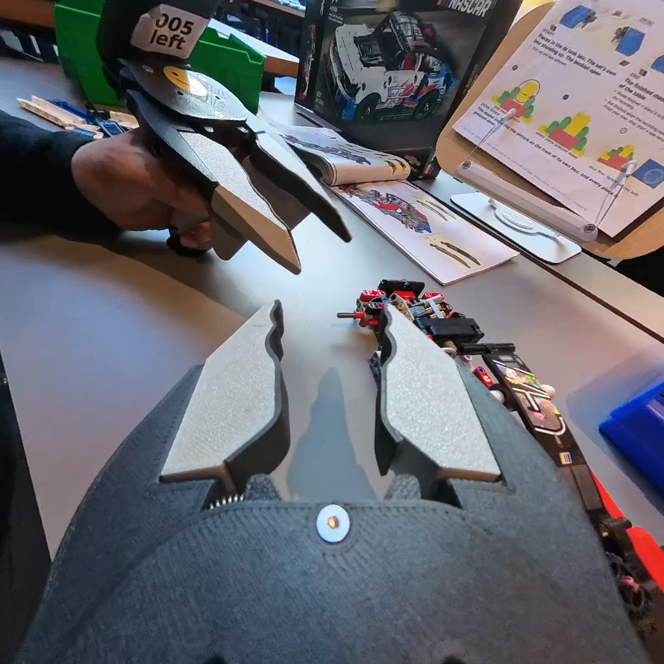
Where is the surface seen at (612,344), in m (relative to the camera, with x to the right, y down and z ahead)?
(0.337, 0.016, 0.335)

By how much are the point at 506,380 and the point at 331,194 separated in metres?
0.375

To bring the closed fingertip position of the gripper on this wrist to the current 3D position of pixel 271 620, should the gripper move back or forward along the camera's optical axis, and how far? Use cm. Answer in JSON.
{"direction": "back", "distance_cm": 11.3}

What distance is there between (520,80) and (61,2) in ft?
2.468

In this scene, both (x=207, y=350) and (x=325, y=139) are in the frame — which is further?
(x=325, y=139)

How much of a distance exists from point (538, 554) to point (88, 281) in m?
0.292

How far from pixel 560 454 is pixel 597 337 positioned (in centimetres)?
30.1

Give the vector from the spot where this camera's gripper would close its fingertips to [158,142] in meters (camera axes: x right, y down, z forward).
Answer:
(-0.096, -0.091, 0.002)

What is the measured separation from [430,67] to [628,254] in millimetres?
445

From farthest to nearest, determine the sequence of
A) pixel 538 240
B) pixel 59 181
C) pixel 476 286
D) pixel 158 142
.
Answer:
pixel 538 240 → pixel 476 286 → pixel 59 181 → pixel 158 142

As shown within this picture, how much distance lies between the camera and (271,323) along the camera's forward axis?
0.373ft

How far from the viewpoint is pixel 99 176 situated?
20.7 cm

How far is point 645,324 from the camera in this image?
39.0cm

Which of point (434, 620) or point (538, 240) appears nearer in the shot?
point (434, 620)

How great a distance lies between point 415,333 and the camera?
0.109 metres

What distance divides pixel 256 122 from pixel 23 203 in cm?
19.9

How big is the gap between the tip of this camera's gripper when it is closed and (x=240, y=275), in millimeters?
144

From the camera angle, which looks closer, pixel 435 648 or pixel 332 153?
pixel 435 648

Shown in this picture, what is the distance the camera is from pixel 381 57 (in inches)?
21.74

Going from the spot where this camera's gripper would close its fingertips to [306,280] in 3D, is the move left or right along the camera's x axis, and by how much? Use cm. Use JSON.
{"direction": "left", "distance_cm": 2.5}

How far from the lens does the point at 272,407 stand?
7.7 cm

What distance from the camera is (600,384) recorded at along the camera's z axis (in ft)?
0.919

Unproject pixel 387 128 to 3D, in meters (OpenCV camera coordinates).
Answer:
(0.118, -0.431, 0.590)

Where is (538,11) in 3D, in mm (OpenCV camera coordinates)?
(291, -450, 392)

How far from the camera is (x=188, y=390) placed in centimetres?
8.2

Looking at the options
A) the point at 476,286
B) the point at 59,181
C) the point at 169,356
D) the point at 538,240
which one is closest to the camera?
the point at 169,356

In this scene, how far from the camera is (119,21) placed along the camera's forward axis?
15.6 centimetres
